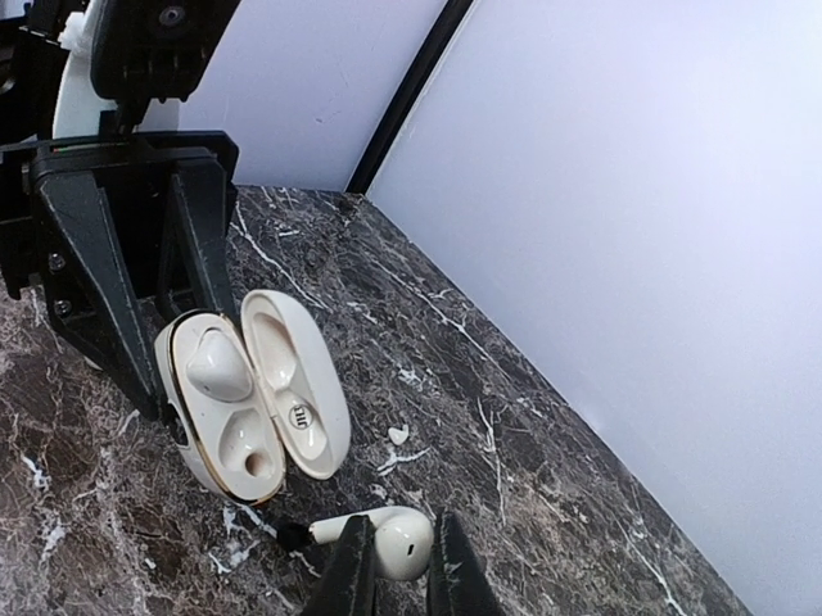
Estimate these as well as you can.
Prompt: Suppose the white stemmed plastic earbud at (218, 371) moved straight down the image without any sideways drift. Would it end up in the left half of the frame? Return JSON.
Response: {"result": "yes"}

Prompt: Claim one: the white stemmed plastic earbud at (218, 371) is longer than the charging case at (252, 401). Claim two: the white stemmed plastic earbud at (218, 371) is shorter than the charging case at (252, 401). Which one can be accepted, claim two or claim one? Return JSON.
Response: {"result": "claim two"}

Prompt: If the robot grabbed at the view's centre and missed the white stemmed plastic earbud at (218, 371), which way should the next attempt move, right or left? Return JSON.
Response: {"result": "left"}

